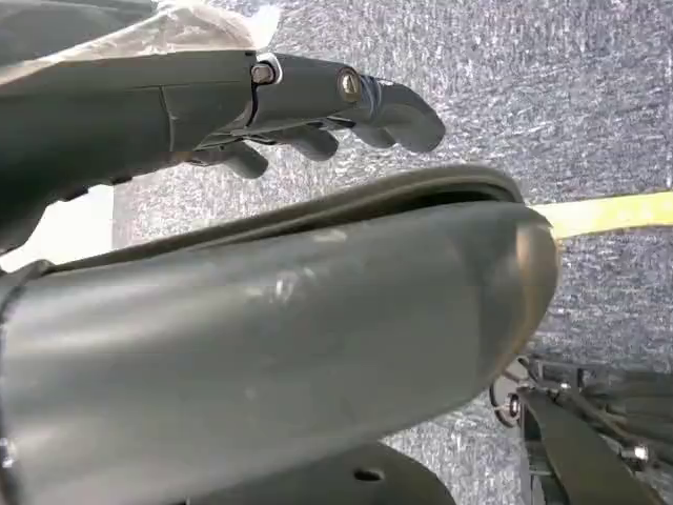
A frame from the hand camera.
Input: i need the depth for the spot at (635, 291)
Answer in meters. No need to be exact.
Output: 0.60 m.
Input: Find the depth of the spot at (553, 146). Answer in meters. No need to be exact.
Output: 0.68 m.
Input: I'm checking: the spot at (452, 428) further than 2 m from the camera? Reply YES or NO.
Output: NO.
